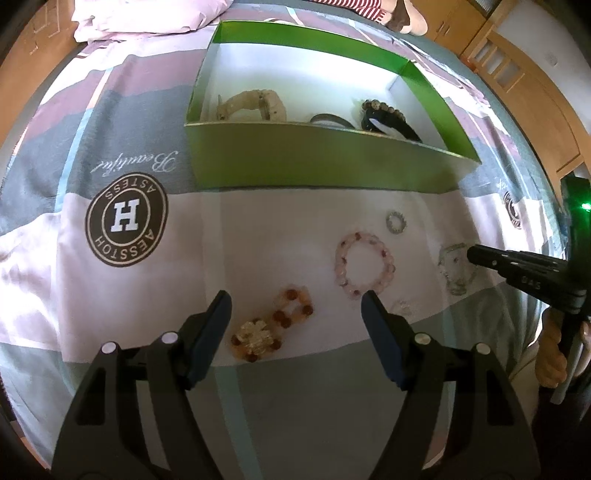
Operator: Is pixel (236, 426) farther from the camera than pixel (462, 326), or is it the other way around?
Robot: pixel (462, 326)
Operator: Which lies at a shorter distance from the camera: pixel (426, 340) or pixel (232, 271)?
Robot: pixel (426, 340)
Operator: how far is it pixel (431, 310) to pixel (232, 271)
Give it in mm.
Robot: 183
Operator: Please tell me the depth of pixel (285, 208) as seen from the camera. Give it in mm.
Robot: 182
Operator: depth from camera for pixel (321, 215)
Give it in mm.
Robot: 187
